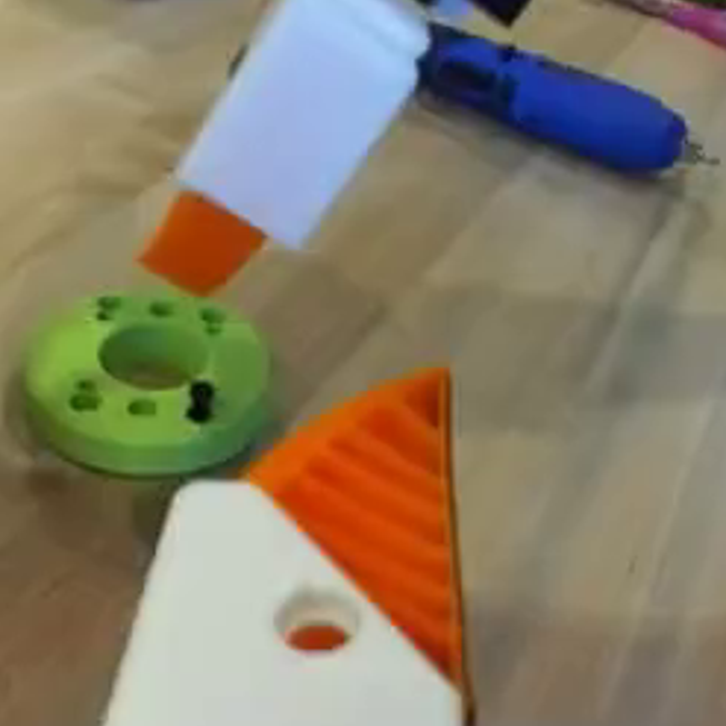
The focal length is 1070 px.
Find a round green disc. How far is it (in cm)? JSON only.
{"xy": [145, 365], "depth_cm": 40.7}
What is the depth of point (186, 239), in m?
0.302
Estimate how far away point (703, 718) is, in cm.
34.2
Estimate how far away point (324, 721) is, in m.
0.100
